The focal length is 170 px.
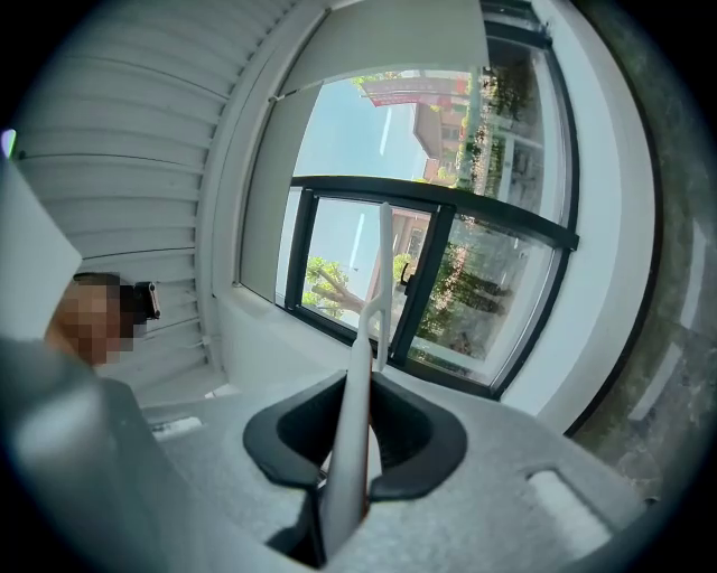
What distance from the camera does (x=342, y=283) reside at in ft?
3.334

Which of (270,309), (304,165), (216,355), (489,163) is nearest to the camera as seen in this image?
(489,163)

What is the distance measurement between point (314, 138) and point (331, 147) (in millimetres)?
183

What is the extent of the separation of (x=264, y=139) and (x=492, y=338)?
6.845 feet

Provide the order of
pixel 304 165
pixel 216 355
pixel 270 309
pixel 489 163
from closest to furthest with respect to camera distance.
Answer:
1. pixel 489 163
2. pixel 304 165
3. pixel 270 309
4. pixel 216 355

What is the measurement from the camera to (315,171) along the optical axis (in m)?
0.925

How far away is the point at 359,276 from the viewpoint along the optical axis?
963 mm

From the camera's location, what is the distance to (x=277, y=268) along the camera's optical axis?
3.584 feet

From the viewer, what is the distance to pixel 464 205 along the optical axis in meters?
0.615

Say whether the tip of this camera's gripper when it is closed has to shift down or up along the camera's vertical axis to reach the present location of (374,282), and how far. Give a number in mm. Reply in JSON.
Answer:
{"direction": "up", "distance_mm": 79}

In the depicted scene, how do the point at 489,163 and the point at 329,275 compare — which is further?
the point at 329,275

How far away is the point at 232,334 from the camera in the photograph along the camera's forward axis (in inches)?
46.81

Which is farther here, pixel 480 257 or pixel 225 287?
pixel 225 287

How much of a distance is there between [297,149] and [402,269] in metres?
0.996

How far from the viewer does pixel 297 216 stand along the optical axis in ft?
3.264

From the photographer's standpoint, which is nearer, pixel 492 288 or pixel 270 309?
pixel 492 288

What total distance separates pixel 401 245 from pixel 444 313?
42.1 centimetres

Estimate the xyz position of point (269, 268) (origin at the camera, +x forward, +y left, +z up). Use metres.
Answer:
(1.129, 0.640, 0.138)

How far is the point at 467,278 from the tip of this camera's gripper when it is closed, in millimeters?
850

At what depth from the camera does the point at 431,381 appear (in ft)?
2.607

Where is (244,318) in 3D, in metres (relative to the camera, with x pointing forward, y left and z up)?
(1.021, 0.776, -0.211)

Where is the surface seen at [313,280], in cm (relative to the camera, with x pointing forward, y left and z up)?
(110.5, 30.5, 4.6)

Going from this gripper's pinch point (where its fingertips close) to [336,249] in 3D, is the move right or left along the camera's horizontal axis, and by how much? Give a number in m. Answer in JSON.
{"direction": "left", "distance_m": 0.127}

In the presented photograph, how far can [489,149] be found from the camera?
22.39 inches

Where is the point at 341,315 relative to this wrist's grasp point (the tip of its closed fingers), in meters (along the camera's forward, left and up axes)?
(0.947, 0.106, -0.121)

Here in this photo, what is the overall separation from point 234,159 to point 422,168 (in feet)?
4.603

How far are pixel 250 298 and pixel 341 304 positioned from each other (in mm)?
763
